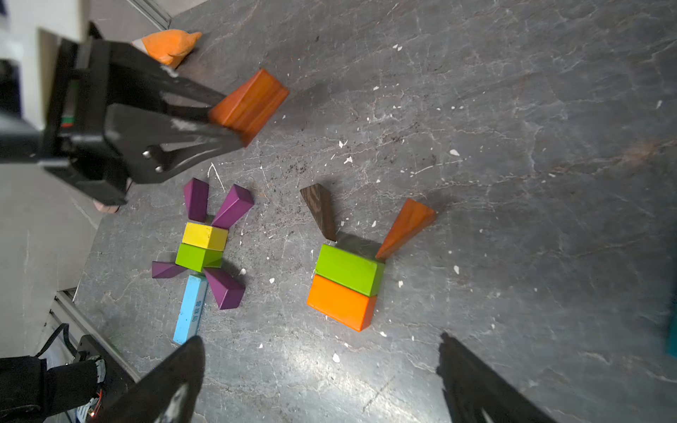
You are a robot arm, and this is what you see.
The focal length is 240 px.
**Find the depth of point (504, 392).**
6.4 cm

**Tell me: point (239, 346) or point (198, 145), which is nearer the camera?**
point (198, 145)

**Say the depth of the orange-brown wedge located at (405, 229).**
20.9 cm

**How far into the scene is point (322, 212), counting from the camera?**
25.2 cm

**Of point (66, 26) and point (389, 147), which lies nearer to the camera?**
point (66, 26)

**Estimate how far from the lens point (227, 178) is.**
37.9 cm

